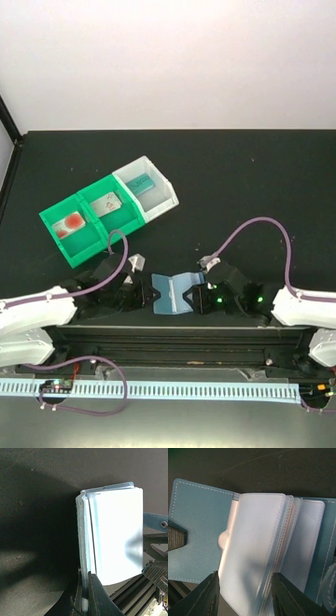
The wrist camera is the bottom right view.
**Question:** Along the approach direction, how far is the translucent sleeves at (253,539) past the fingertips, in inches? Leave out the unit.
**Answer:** 0.9

